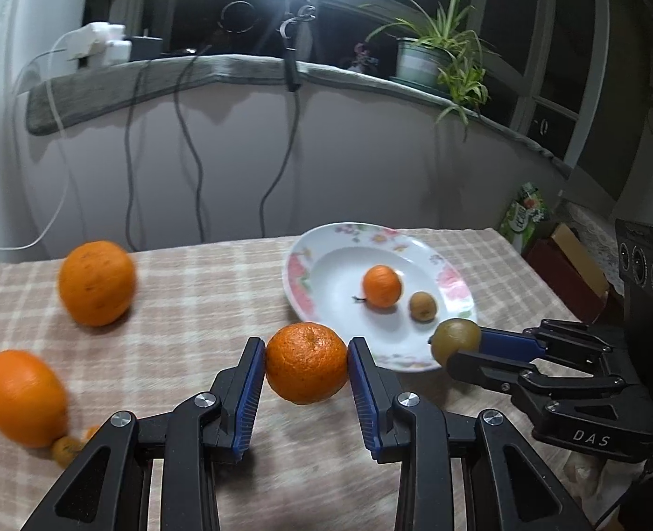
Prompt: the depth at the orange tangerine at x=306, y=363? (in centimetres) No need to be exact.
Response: 11 cm from the camera.

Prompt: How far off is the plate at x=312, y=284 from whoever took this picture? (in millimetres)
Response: I'd estimate 242 mm.

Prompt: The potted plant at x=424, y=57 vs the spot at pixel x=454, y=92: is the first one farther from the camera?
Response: Yes

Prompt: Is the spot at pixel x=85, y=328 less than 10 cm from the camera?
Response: No

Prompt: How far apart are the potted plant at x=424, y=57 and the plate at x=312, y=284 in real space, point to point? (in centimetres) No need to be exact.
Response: Roughly 53 cm in a straight line.

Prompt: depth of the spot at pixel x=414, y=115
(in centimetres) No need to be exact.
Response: Maybe 46 cm.

